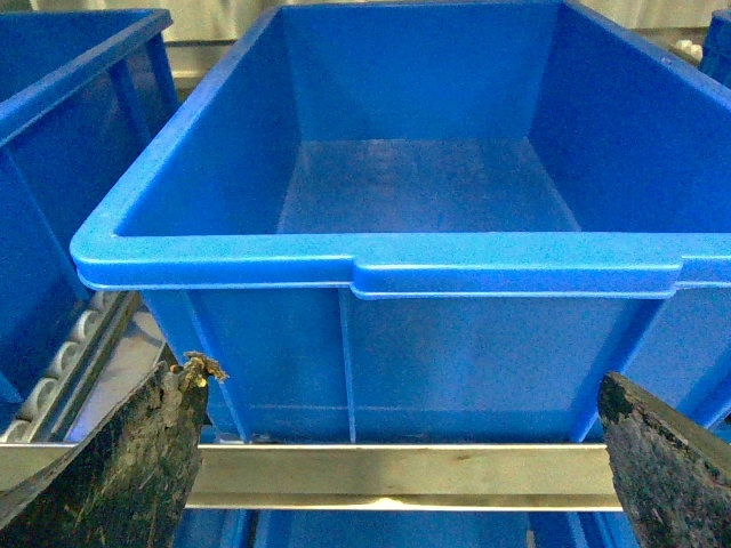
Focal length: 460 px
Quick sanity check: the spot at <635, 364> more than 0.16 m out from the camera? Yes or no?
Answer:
Yes
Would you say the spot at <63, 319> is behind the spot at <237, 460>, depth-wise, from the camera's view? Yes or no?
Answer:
Yes
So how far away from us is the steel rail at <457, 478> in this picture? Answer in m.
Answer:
~0.264 m
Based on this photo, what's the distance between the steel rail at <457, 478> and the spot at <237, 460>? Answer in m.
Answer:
~0.128 m
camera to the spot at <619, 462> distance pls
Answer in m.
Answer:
~0.090 m
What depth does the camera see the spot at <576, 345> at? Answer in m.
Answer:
~0.206 m
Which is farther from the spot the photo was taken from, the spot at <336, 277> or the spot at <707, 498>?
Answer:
The spot at <336, 277>
